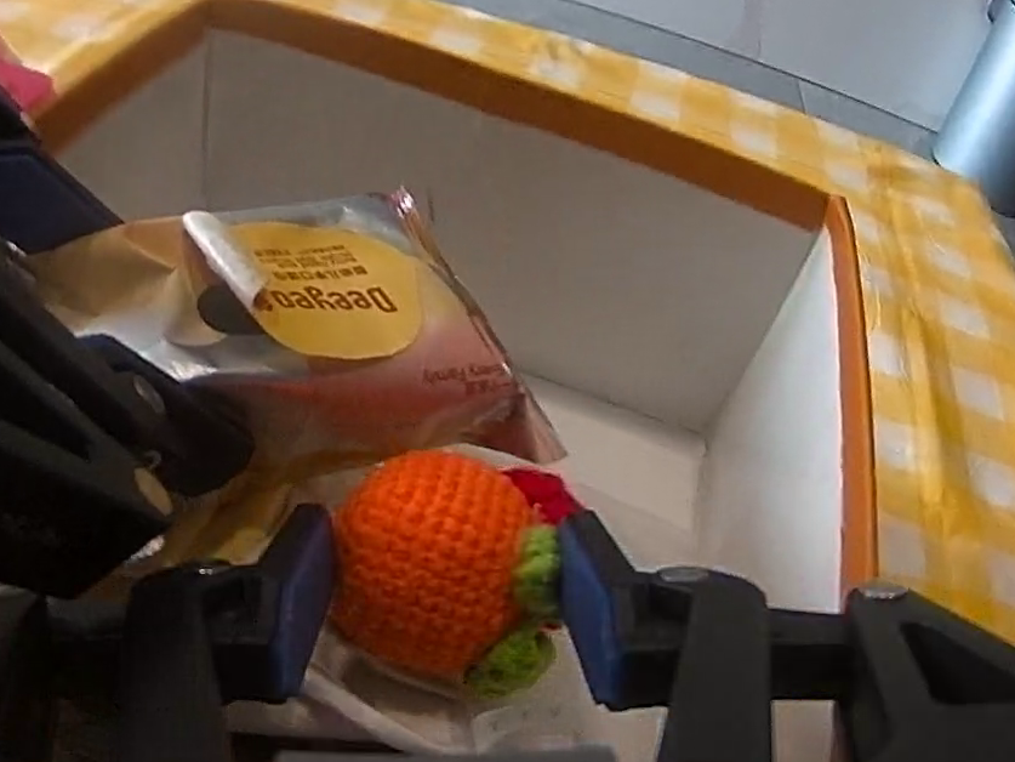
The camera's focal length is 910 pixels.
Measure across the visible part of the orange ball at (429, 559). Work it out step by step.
Actual span ~ 3.5 cm
Edges: (415, 671), (443, 453)
Span in pixels = sqrt((443 - 415)**2 + (671 - 453)**2) = 220 px
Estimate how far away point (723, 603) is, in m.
0.09
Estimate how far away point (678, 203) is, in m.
0.26
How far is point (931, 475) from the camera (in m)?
0.33
